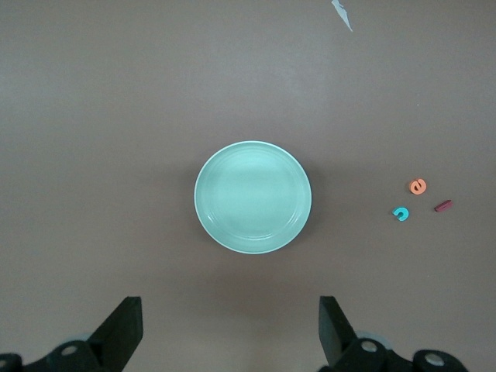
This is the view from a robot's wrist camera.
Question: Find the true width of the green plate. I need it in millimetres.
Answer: 196 mm

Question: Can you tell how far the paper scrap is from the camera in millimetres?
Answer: 455 mm

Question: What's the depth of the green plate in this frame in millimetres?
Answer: 522 mm

